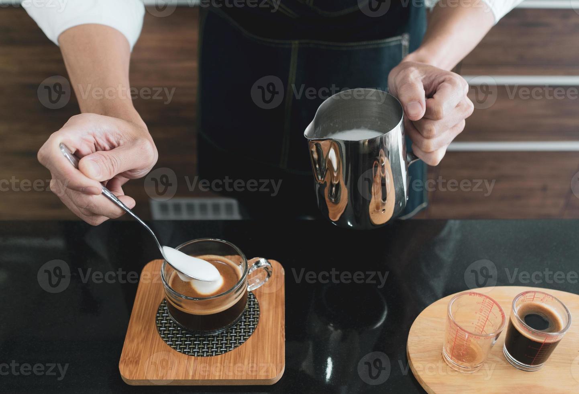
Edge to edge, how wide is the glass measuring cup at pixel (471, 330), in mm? about 41 mm
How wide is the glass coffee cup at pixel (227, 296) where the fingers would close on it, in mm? about 74 mm
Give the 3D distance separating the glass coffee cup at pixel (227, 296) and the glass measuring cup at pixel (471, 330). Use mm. about 196 mm
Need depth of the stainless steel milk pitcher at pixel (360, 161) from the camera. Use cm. about 55.3 cm
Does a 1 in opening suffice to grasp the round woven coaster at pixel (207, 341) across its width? no
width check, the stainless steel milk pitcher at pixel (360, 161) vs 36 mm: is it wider yes
